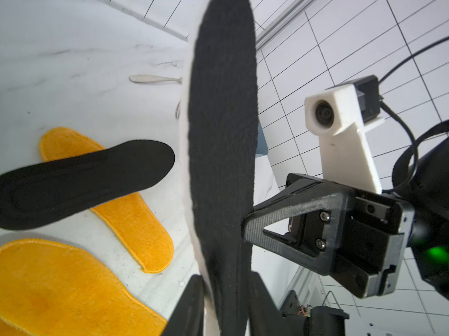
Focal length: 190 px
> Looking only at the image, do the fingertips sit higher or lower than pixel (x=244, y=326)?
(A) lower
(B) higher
(B)
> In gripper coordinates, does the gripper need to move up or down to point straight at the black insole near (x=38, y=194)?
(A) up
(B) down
(B)
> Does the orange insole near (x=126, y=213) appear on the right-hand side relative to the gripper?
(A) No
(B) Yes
(A)
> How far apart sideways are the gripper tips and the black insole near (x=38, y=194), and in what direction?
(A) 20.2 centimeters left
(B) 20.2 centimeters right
(A)
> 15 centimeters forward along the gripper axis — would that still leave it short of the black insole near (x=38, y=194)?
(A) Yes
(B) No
(B)
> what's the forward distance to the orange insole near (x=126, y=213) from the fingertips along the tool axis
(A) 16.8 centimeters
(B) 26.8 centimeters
(A)
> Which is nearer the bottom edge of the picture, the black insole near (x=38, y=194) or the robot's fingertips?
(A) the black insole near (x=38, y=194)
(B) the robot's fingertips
(B)
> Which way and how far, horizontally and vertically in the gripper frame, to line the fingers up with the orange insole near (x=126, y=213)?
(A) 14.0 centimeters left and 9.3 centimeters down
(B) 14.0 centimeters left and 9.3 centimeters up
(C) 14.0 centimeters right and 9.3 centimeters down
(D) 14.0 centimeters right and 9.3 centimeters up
(A)
